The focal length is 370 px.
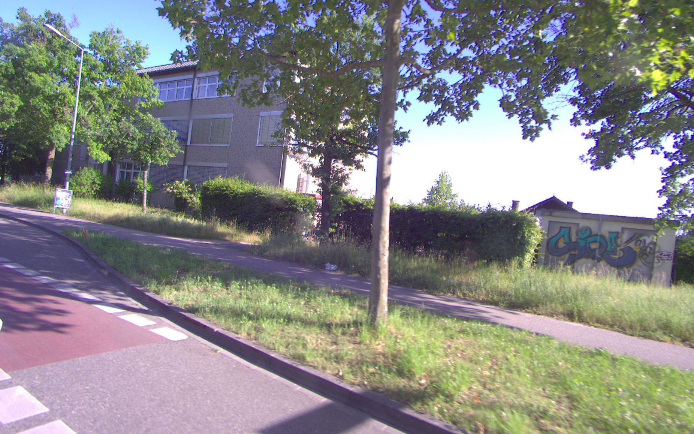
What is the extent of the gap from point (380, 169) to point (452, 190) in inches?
2227

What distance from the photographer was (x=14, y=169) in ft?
121

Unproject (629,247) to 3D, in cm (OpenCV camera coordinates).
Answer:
(1190, 126, 1550)

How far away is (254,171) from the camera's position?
27.4 m

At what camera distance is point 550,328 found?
6.55 m

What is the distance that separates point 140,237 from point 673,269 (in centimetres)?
2248

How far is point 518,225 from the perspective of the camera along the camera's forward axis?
12.9 meters

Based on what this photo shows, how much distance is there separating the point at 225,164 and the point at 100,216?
12.2 metres

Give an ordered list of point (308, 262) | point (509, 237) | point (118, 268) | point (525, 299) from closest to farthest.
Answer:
point (118, 268)
point (525, 299)
point (308, 262)
point (509, 237)

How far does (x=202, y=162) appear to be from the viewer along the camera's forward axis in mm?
30263

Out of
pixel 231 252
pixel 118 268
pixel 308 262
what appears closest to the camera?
pixel 118 268

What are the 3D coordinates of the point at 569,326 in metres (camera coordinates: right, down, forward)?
(4.17, 1.98, 6.86)

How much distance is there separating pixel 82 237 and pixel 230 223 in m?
8.47

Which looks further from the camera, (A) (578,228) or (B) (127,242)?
(A) (578,228)

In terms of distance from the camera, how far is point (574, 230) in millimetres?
16556

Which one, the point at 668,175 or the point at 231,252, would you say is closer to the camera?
the point at 231,252

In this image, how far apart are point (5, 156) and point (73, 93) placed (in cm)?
2140

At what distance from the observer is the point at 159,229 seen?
15292 mm

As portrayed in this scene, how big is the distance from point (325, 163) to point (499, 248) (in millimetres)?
6920

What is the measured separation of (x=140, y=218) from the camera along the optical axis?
639 inches

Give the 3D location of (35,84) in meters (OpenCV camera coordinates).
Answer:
(-17.90, -7.31, 21.52)

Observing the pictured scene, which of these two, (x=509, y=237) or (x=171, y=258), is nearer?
(x=171, y=258)

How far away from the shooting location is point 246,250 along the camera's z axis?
12.5 m
